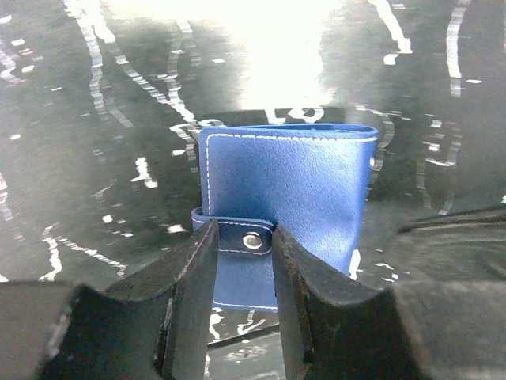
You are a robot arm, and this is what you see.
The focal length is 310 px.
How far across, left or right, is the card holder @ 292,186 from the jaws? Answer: right 0.022 metres
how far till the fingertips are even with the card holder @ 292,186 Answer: 0.011 metres
